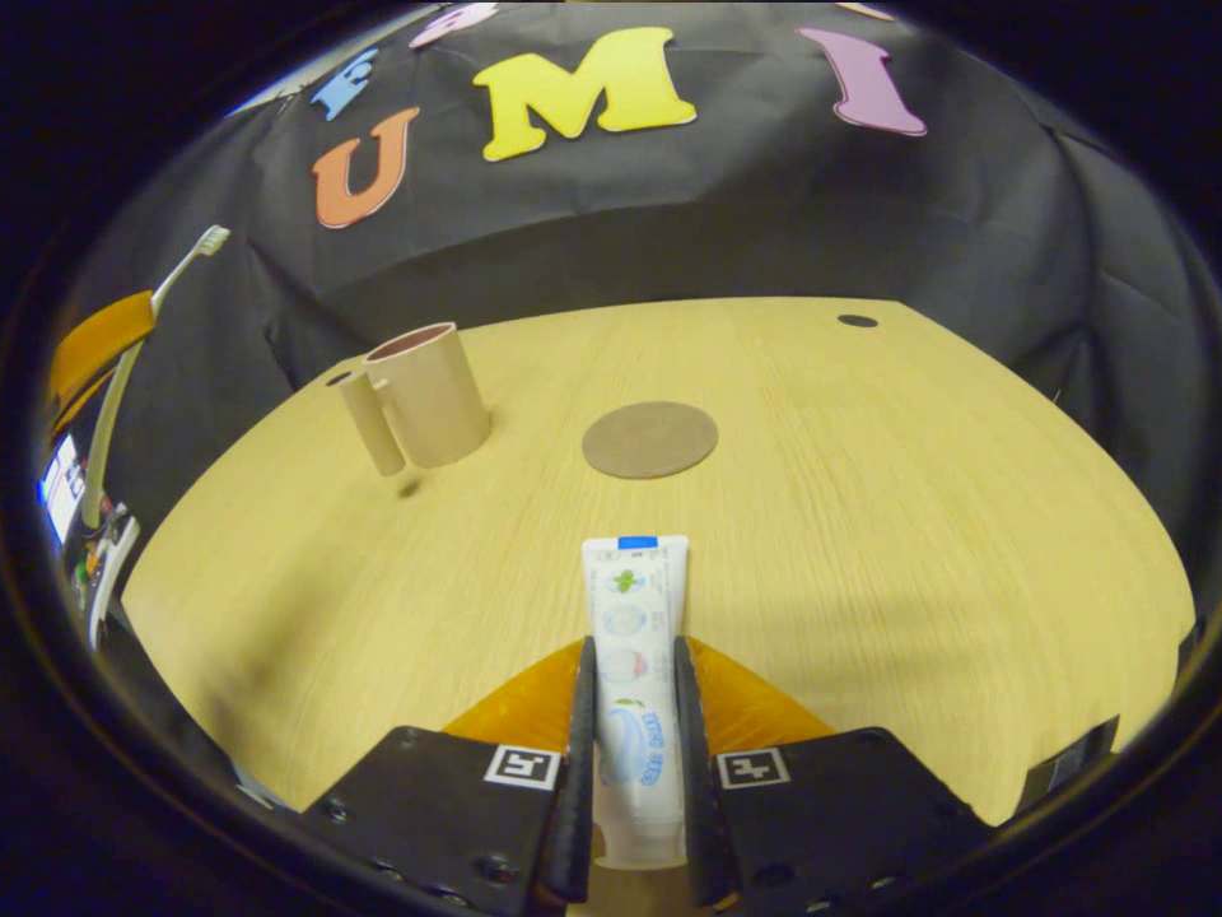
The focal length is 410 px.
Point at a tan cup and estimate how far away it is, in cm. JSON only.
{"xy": [413, 399], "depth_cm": 23.5}
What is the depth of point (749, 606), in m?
0.157
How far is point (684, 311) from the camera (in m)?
0.497
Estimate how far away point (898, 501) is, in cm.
19.1
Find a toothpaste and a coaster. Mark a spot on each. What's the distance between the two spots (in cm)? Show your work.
Toothpaste: at (633, 564), depth ≈ 16.4 cm
Coaster: at (649, 437), depth ≈ 26.5 cm
Gap in the image plane ≈ 6.8 cm
Depth gap = 26.5 - 16.4 = 10.1 cm
Straight-line distance = sqrt(gap in the image plane^2 + depth gap^2) = sqrt(6.8^2 + 10.1^2) = 12.2 cm
